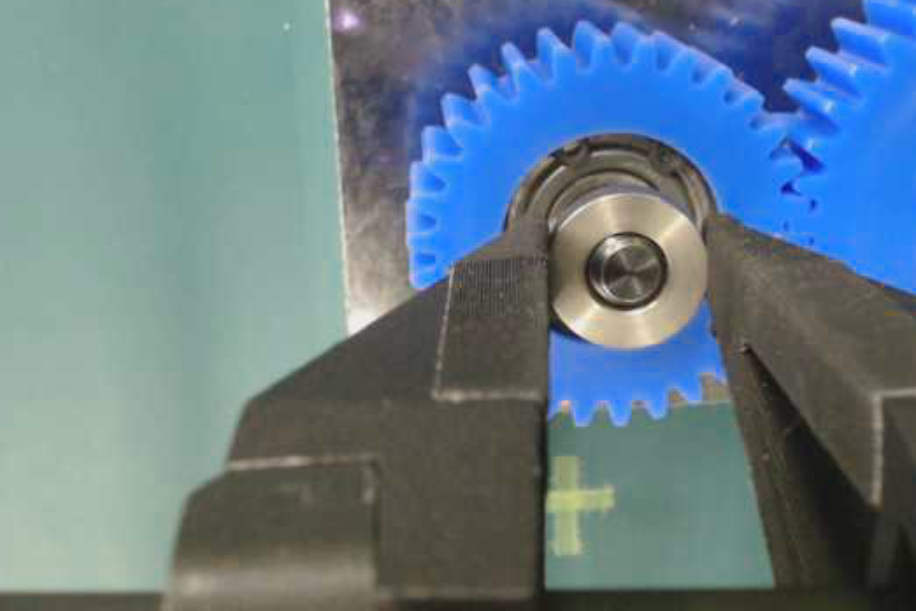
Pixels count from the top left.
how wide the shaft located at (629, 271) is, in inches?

0.5 inches.

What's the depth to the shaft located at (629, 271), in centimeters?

16.5 centimeters.

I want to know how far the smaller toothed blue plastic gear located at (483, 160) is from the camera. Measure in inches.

7.0 inches.

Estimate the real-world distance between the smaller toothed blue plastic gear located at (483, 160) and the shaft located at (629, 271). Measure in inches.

1.2 inches.

